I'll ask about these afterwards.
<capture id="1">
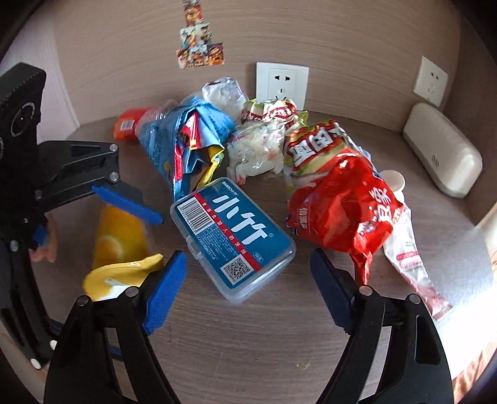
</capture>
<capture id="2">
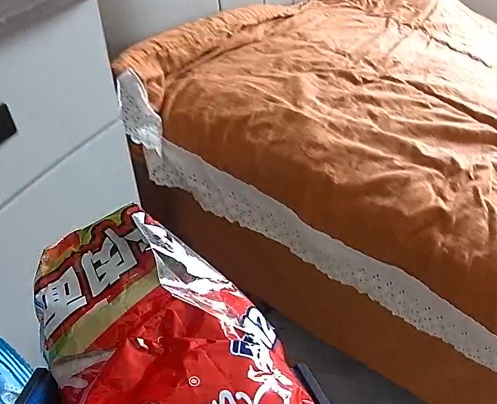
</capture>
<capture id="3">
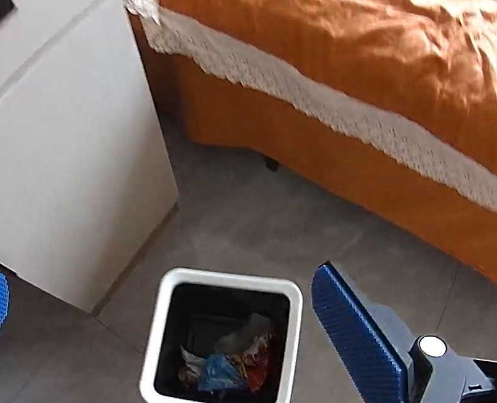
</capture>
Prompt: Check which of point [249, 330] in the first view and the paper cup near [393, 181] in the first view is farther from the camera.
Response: The paper cup near [393, 181] in the first view lies farther out.

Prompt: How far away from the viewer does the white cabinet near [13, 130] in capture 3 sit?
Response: It's about 326 mm away.

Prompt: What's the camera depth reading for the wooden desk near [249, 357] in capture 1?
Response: The depth is 94 mm.

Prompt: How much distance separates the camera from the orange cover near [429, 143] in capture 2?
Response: Depth: 626 mm.

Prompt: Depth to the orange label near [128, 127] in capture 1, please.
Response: Approximately 223 mm.

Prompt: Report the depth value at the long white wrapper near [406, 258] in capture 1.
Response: Depth: 126 mm.

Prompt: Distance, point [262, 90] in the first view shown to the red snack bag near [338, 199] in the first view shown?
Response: Around 263 mm, point to point.

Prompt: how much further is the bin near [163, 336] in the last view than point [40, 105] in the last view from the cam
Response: 180 mm behind.

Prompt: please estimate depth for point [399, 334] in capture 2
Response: 619 mm.

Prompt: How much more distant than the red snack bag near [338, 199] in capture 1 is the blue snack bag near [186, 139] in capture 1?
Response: By about 24 mm.

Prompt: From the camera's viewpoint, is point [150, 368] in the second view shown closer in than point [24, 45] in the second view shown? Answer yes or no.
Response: Yes.

